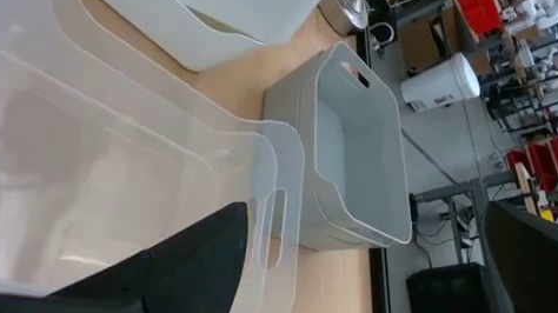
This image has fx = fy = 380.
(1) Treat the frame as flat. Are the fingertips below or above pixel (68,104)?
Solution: below
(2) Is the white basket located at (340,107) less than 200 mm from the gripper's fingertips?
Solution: no
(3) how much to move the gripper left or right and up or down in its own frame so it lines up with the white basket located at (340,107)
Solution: right 2 mm; down 66 mm
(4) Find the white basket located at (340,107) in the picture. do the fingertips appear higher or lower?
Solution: lower
